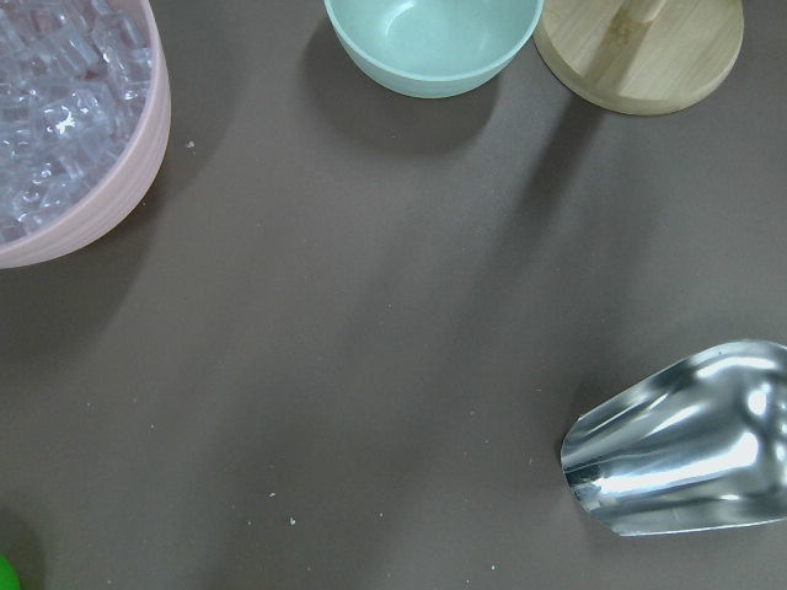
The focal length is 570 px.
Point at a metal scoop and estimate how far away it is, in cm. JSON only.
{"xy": [681, 454], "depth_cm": 32.6}
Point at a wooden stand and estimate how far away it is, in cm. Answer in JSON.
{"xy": [632, 55], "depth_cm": 39.0}
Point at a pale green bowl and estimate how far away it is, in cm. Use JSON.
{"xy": [424, 48], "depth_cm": 39.1}
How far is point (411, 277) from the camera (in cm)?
36.3
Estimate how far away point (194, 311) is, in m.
0.355
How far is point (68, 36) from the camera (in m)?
0.334
